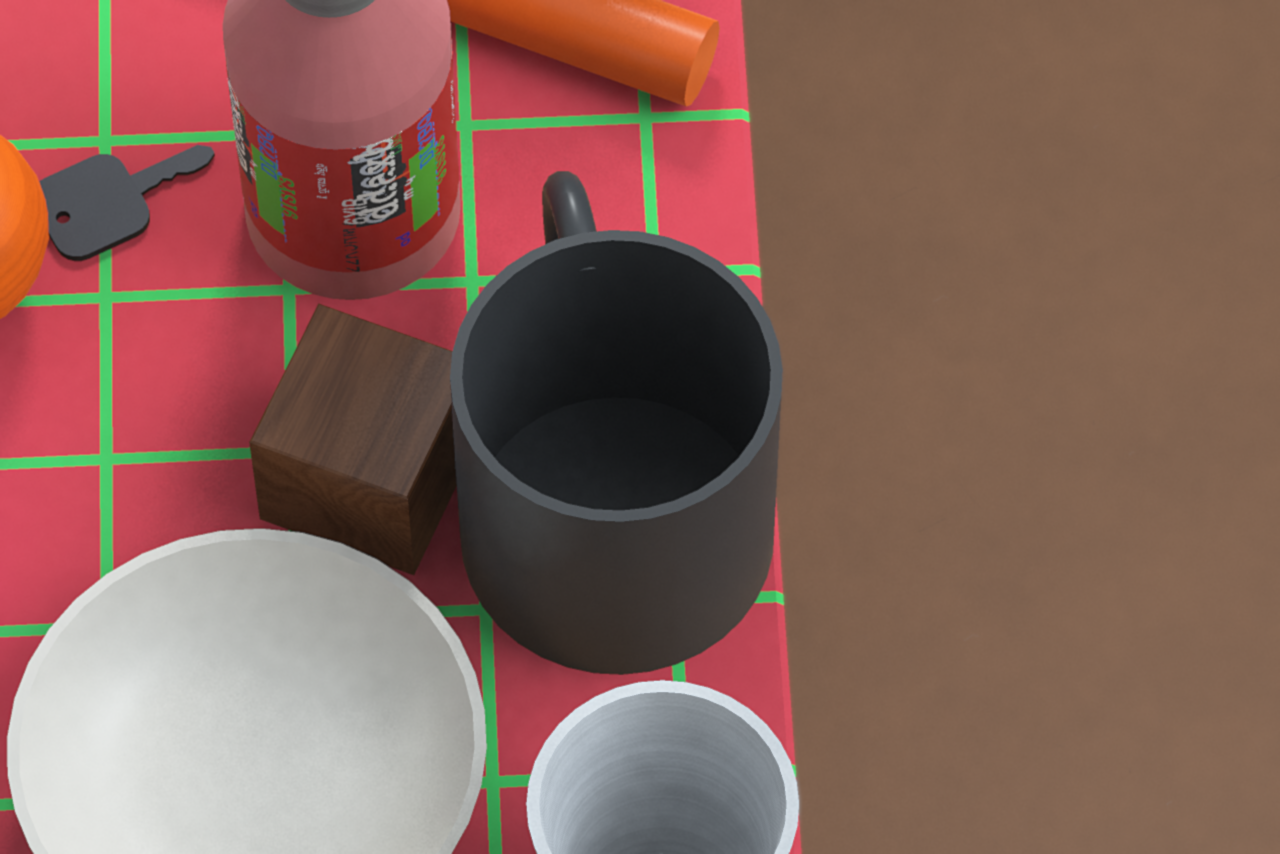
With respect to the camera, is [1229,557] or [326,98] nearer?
[326,98]

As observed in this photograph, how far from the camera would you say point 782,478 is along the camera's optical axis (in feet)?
8.058

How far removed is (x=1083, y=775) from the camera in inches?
93.88

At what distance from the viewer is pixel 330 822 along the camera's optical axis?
1.342m

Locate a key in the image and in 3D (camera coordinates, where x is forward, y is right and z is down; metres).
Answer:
(108,200), at (1.431, -0.144, -0.061)

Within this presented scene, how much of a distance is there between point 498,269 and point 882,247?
1103 millimetres

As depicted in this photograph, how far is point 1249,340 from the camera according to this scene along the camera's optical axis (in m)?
2.491

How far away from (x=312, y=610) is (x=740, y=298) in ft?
0.464

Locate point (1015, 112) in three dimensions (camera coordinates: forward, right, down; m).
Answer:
(2.551, 0.182, -0.152)

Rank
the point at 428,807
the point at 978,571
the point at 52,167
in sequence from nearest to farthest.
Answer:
the point at 428,807
the point at 52,167
the point at 978,571

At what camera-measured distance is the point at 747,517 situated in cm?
132.4

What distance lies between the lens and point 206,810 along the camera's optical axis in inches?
52.91

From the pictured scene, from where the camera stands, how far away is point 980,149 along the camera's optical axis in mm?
2541

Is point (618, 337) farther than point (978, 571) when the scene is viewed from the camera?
No

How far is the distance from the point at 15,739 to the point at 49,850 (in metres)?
0.032

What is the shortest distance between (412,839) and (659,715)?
84 mm

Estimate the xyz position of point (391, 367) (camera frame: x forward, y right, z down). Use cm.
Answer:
(135.9, -6.4, -1.5)

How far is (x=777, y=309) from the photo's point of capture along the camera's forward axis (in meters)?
2.499
